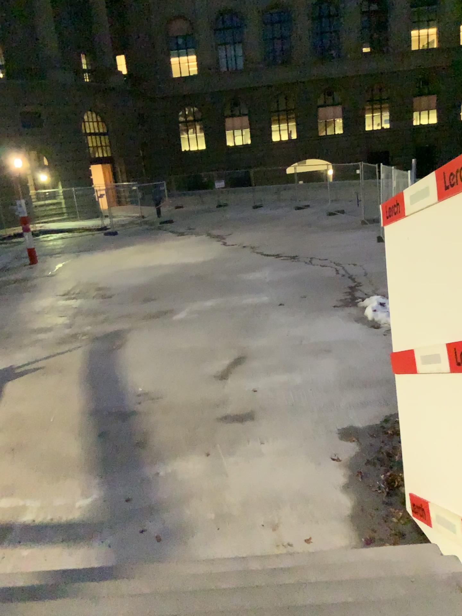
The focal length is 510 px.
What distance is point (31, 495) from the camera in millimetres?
4121

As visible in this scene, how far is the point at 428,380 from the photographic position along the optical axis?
2.89 metres

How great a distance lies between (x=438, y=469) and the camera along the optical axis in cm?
291

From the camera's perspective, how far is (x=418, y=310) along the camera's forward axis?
287cm

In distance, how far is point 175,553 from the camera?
10.5ft

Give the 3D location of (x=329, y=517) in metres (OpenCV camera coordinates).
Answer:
(0.69, 1.50, 3.57)

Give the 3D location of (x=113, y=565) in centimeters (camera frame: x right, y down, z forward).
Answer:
(-69, 156, 303)

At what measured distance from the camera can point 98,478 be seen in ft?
14.2

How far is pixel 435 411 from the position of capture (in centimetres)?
288

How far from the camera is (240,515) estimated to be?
12.3ft

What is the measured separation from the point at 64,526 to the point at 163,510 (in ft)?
2.36

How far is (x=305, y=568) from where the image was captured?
8.98ft

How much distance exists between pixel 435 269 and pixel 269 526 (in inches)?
81.5

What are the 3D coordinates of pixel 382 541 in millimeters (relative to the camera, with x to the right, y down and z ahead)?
(943, 1483, 3166)
